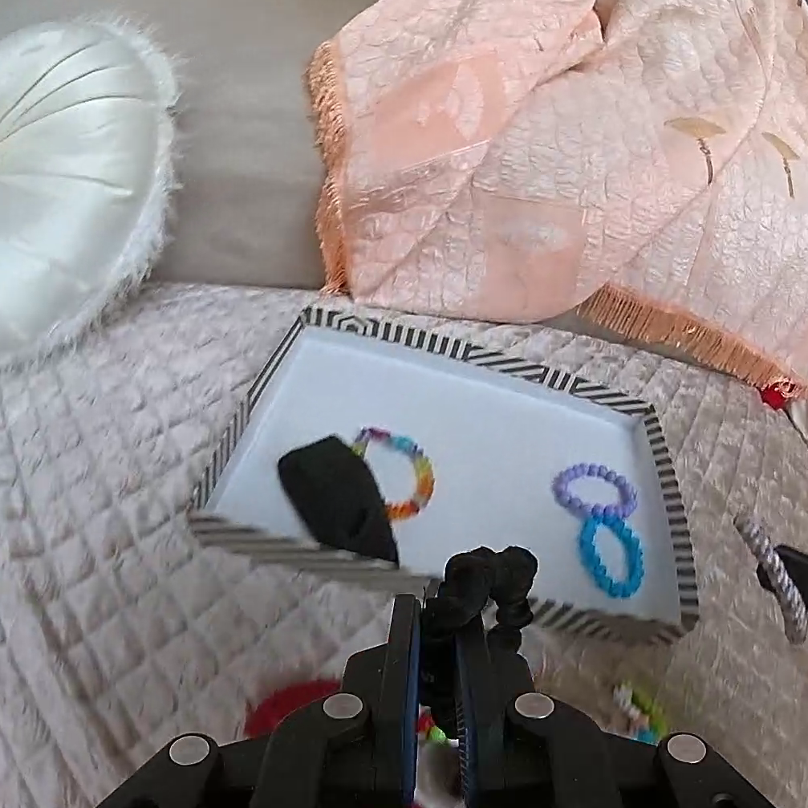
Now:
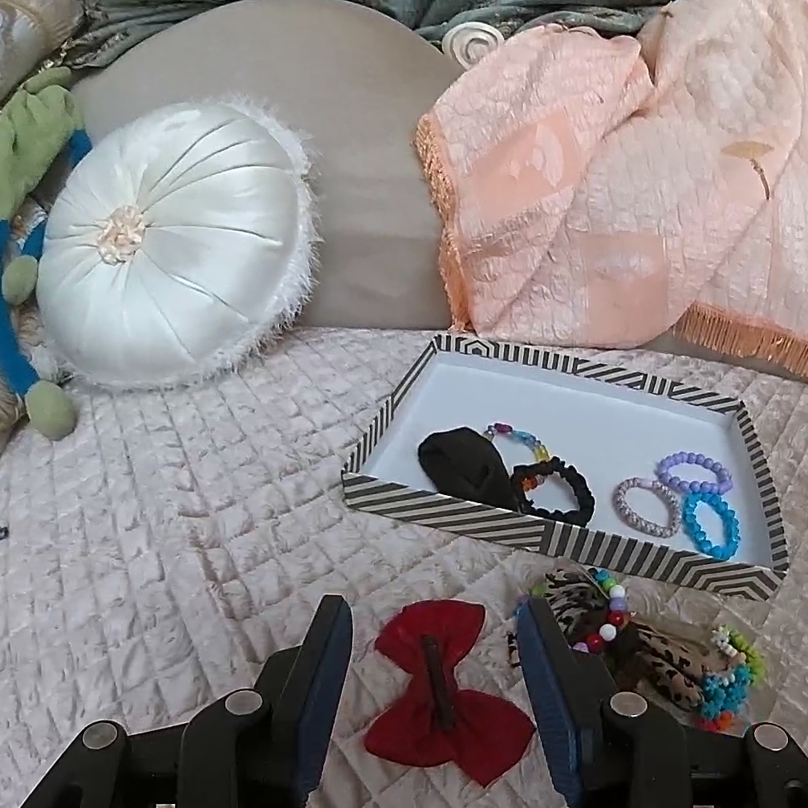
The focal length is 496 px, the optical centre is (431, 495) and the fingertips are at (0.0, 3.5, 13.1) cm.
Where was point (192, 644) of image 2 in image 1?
[47, 729]
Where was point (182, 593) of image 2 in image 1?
[26, 662]
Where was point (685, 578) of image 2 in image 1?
[584, 629]
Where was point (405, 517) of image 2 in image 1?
[265, 559]
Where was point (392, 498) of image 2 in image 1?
[249, 541]
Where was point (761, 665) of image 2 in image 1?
[664, 722]
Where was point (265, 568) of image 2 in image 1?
[111, 626]
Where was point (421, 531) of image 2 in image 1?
[285, 574]
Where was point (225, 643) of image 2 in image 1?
[80, 732]
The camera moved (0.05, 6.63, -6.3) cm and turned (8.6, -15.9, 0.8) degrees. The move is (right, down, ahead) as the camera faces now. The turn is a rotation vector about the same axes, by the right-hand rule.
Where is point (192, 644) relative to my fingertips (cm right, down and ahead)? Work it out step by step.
Same point in image 1: (47, 729)
Lens distortion: too large to triangulate
Estimated depth ≈ 27.9 cm
Right of the camera ≈ -15.2 cm
Down from the camera ≈ 9.5 cm
From the fingertips = (right, down, depth) - fingertips = (-15.2, 9.5, 27.9) - (0.0, 3.5, 13.1) = (-15.2, 6.0, 14.8) cm
Between the fingers? no
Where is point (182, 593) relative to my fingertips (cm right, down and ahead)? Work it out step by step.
Same point in image 1: (26, 662)
Lens distortion: too large to triangulate
Estimated depth ≈ 30.5 cm
Right of the camera ≈ -17.1 cm
Down from the camera ≈ 6.7 cm
From the fingertips = (right, down, depth) - fingertips = (-17.1, 6.7, 30.5) - (0.0, 3.5, 13.1) = (-17.1, 3.2, 17.4) cm
Between the fingers? no
